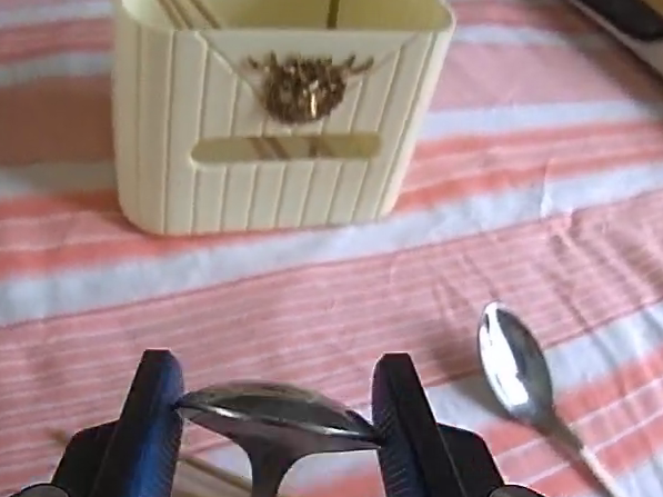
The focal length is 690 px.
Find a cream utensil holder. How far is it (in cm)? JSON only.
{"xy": [263, 121], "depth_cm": 32.0}
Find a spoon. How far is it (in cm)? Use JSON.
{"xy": [515, 367], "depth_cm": 31.7}
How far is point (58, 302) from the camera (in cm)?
31.8
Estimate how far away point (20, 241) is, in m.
0.340
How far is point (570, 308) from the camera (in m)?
0.366
